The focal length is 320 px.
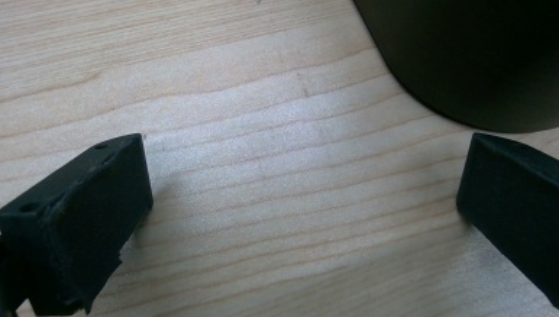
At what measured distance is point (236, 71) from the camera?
0.112 m

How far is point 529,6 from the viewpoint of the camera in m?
0.062

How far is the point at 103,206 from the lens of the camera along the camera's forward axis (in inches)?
2.61

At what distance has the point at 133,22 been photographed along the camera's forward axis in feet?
0.395

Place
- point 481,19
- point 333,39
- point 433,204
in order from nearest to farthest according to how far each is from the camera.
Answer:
1. point 481,19
2. point 433,204
3. point 333,39

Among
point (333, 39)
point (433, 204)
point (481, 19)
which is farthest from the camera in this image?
point (333, 39)

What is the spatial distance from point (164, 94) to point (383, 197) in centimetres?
8.0

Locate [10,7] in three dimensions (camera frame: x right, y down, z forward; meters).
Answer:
(-0.105, -0.059, 0.123)

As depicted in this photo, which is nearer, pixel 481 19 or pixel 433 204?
pixel 481 19

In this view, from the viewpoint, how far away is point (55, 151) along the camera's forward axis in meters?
0.101

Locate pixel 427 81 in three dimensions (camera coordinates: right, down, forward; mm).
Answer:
(47, -24, 97)

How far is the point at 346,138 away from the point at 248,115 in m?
0.033

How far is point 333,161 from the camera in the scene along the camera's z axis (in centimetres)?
9.9

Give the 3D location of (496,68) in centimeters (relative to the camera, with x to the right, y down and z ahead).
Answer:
(5.5, -2.3, 7.9)

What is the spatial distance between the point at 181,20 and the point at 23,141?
0.224 ft

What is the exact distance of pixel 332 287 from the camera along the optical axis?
8.6 cm

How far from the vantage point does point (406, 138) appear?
10.2cm

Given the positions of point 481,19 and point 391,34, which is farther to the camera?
point 391,34

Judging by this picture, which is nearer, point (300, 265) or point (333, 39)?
point (300, 265)

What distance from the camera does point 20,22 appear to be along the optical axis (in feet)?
0.394

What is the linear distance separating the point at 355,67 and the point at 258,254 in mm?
72

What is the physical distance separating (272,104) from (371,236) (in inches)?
2.06

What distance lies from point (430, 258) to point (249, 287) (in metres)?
0.052
